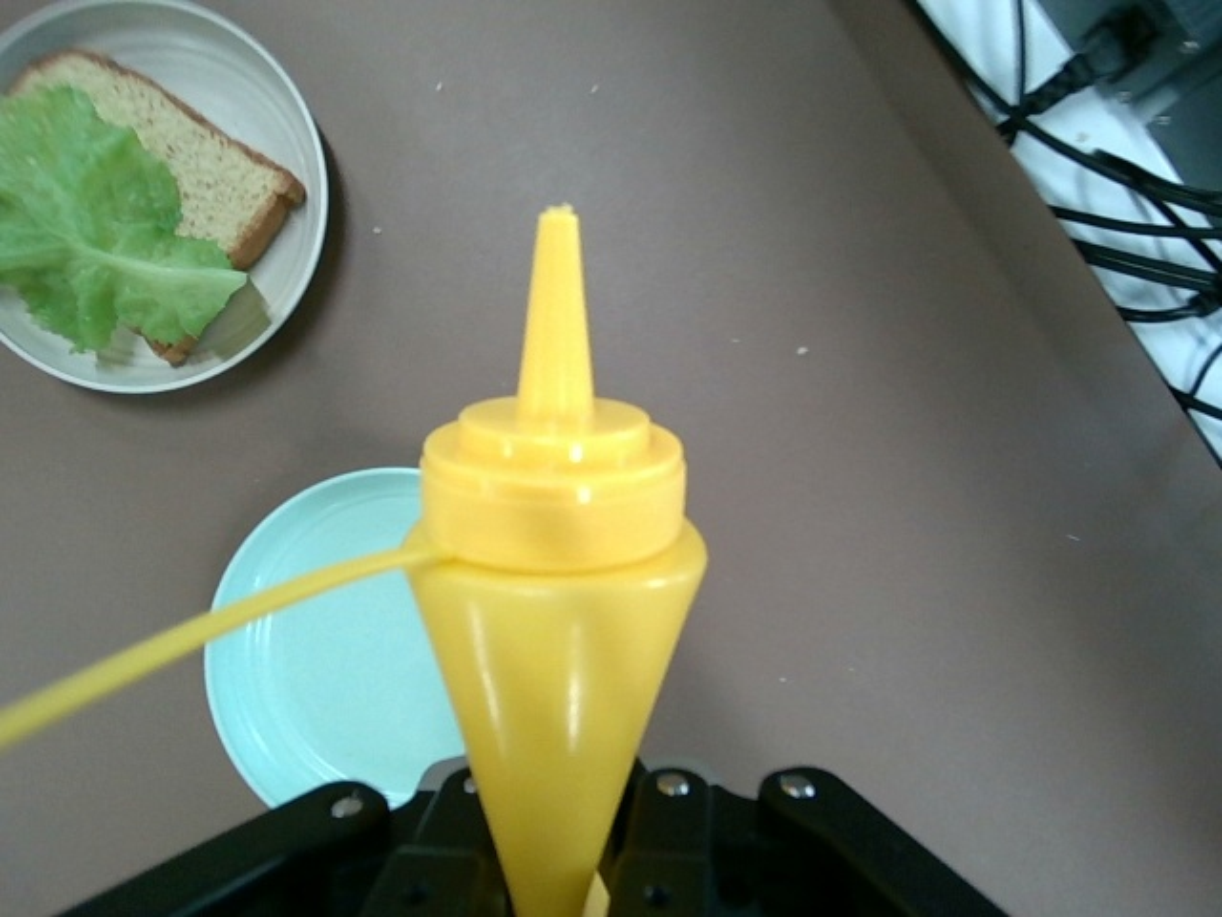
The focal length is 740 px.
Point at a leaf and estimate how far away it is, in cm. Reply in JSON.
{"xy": [96, 258], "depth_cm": 35.2}
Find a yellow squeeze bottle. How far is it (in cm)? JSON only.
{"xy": [558, 597], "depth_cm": 9.5}
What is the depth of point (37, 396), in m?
0.401
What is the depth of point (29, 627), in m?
0.401
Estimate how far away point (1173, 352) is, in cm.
39.1
